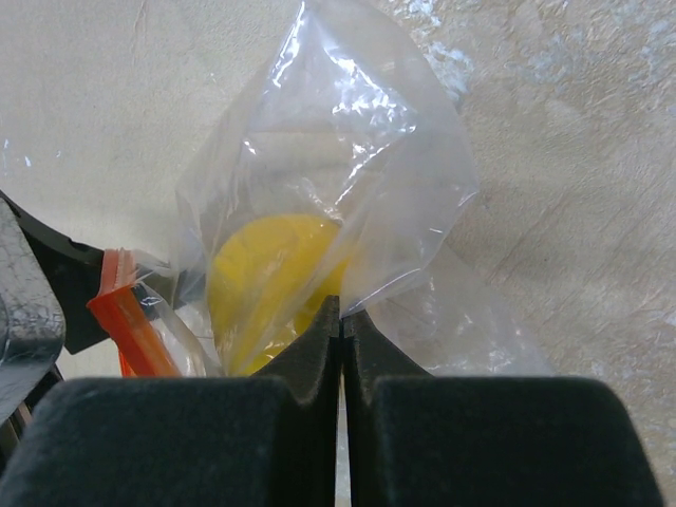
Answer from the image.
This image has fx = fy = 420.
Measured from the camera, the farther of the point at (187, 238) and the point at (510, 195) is the point at (187, 238).
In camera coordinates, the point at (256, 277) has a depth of 6.1 in.
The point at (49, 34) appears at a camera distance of 9.1 in.
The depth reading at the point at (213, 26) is 7.3 in.
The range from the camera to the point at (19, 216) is 5.7 in.
